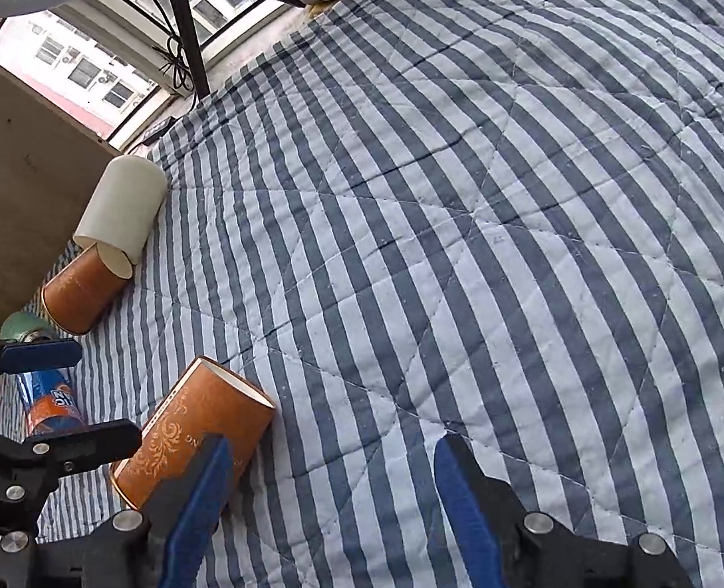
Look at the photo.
depth from camera for the surface at [625, 122]
[cm] Just the number.
=> 17.8
The surface at [110, 320] is how far from the camera, in cm? Just the number.
=> 35.2
Work out how far the surface at [514, 42] is from the camera's viewpoint. [cm] Just the number.
=> 23.1
What is the depth value of the surface at [555, 36], in cm? Just the number.
=> 21.5
Between the surface at [214, 81] and the surface at [233, 414], how far is it, in cm? Just the number.
=> 45.2
How far is the surface at [214, 81] from where the picture was taken, in cm? Just the number.
=> 45.9
Based on this photo, what's the distance between the surface at [259, 358] and the surface at [514, 42], in cm? Just the number.
=> 27.4
depth from camera for the surface at [233, 414]
[cm] Just the number.
=> 19.2
